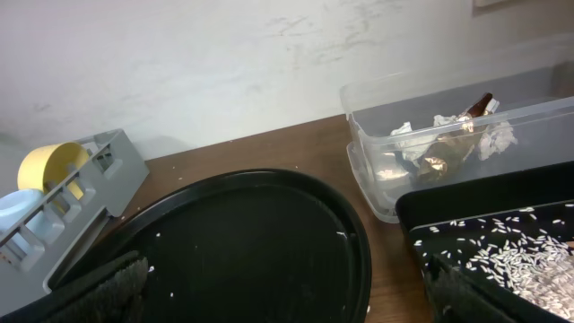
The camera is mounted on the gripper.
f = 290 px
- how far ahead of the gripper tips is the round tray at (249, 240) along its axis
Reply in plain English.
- The round tray at (249, 240) lies ahead of the gripper tips, along the gripper axis, by 208 mm.
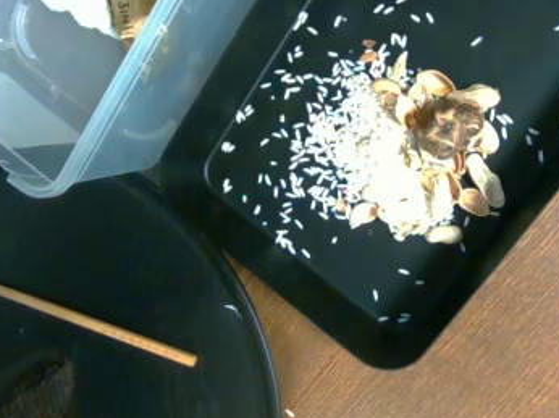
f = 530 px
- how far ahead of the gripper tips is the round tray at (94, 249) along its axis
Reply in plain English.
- The round tray at (94, 249) lies ahead of the gripper tips, along the gripper axis, by 248 mm.
